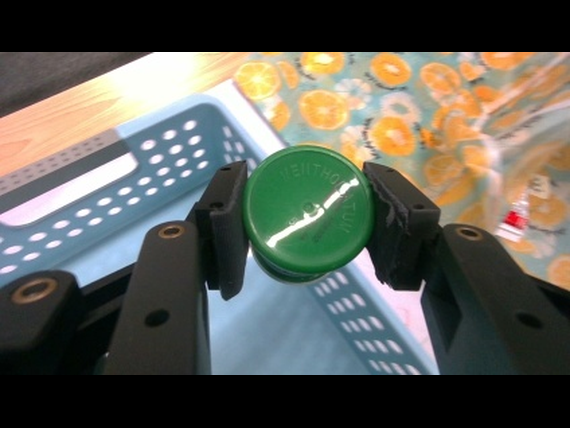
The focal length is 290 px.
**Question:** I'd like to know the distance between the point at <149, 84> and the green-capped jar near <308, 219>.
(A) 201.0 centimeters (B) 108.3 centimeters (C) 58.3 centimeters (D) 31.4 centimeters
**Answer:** (D) 31.4 centimeters

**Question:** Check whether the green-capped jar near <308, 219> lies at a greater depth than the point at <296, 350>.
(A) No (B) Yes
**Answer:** (A) No

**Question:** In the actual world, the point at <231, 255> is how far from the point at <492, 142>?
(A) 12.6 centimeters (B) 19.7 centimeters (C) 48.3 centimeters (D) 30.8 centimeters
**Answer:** (B) 19.7 centimeters

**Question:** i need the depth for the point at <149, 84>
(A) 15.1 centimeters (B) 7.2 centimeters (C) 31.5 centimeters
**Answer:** (C) 31.5 centimeters

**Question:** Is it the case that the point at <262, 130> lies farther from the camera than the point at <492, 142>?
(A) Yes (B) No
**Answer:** (A) Yes

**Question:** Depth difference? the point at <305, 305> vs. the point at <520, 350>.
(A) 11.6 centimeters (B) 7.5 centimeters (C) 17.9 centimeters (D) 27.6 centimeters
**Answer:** (C) 17.9 centimeters

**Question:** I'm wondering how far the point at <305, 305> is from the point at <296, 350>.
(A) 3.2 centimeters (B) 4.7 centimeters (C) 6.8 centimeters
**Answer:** (A) 3.2 centimeters

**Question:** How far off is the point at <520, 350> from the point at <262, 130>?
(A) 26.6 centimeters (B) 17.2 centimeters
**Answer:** (A) 26.6 centimeters

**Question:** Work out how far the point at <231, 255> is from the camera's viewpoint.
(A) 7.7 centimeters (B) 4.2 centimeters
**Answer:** (A) 7.7 centimeters

